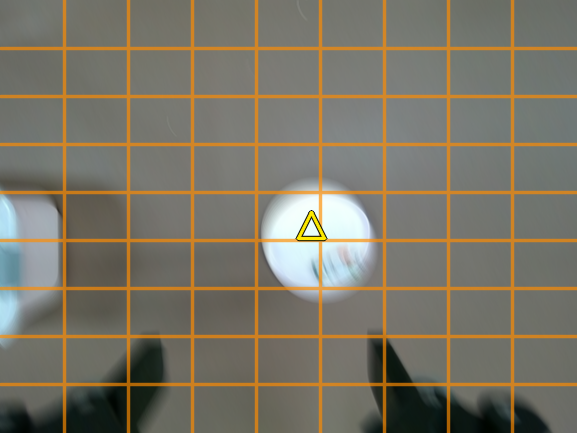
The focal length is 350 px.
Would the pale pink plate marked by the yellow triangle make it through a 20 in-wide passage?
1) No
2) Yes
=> 2
